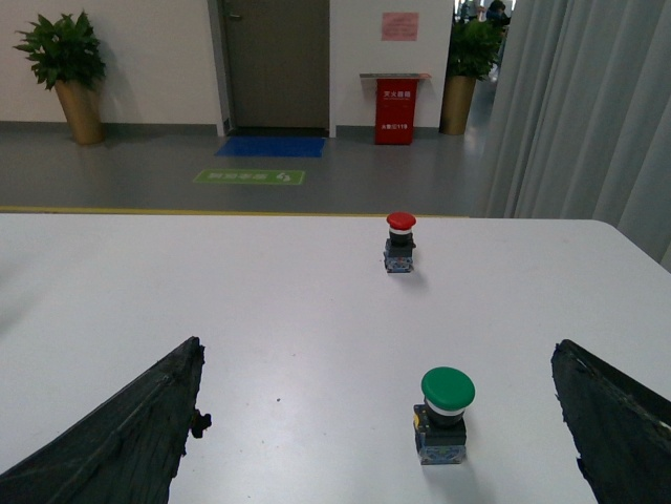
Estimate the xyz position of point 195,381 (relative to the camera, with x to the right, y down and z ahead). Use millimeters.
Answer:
(-32, 28, 95)

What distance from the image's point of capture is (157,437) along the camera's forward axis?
0.255ft

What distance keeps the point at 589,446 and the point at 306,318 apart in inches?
15.79

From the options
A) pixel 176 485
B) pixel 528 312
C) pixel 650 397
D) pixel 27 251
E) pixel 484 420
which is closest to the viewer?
pixel 650 397

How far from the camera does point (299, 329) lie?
1.504 ft

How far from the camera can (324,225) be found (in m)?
0.68

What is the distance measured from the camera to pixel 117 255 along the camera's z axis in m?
0.60

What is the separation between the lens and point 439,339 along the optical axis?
443 millimetres

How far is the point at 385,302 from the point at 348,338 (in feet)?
0.26

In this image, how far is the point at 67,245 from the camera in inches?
24.66

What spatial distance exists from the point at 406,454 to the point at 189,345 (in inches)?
11.12

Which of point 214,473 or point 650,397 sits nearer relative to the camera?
point 650,397

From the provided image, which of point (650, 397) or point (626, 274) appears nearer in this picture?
point (650, 397)

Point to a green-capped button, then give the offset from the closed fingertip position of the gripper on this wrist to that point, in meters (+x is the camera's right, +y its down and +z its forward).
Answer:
[447,416], offset (0.069, 0.088, 0.190)

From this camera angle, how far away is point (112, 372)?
40.5 centimetres

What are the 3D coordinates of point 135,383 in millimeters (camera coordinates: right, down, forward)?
(-38, 24, 79)

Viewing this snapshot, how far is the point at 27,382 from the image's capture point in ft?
1.29

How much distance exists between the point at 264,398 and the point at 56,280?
1.187 feet
